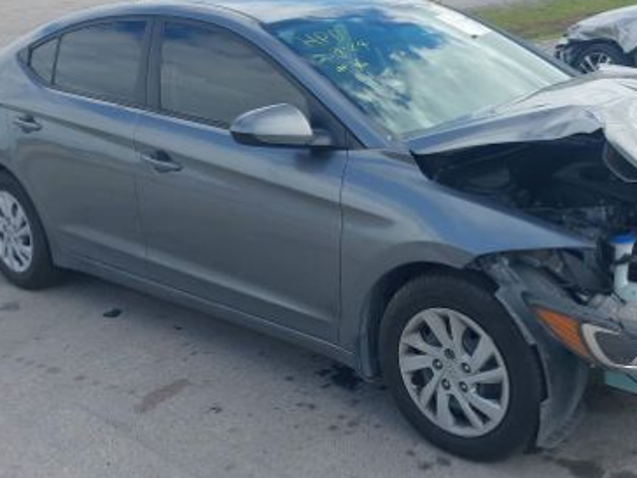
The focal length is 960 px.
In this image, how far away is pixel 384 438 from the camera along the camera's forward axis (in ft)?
12.5

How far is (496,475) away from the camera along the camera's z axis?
3506 mm

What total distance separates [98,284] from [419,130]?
2.59 m

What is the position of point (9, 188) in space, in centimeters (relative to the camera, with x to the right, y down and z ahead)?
(-174, -29, 552)

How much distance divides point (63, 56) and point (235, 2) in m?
1.09

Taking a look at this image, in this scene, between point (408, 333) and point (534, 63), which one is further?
point (534, 63)

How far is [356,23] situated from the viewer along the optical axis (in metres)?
4.47

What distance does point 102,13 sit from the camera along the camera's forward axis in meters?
5.10

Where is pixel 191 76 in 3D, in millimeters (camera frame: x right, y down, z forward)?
(-590, -760, 4494)

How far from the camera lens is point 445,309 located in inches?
138

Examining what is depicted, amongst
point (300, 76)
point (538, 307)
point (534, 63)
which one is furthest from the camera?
point (534, 63)

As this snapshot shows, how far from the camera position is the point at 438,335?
3581 millimetres

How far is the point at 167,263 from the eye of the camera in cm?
463

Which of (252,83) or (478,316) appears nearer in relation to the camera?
(478,316)

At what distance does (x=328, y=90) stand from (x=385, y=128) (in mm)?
309

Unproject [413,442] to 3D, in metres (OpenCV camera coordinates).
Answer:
(0.38, 0.80, 3.78)

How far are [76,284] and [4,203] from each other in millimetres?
610

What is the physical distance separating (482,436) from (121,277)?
7.28 feet

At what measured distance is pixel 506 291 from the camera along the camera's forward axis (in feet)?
11.0

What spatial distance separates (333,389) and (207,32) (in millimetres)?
1737

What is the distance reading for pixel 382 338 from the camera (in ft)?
12.3

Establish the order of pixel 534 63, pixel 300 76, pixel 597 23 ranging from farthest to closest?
1. pixel 597 23
2. pixel 534 63
3. pixel 300 76
